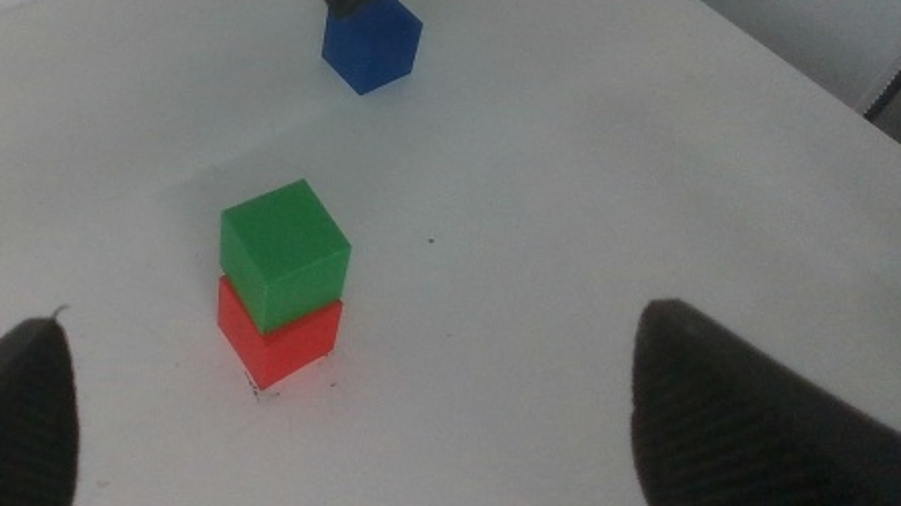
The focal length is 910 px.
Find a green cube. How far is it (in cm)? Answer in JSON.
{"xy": [286, 249], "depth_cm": 45.1}
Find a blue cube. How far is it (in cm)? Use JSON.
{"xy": [371, 39], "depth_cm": 63.7}
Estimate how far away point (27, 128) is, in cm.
62.6
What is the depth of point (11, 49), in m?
0.673
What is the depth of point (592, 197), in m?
0.616
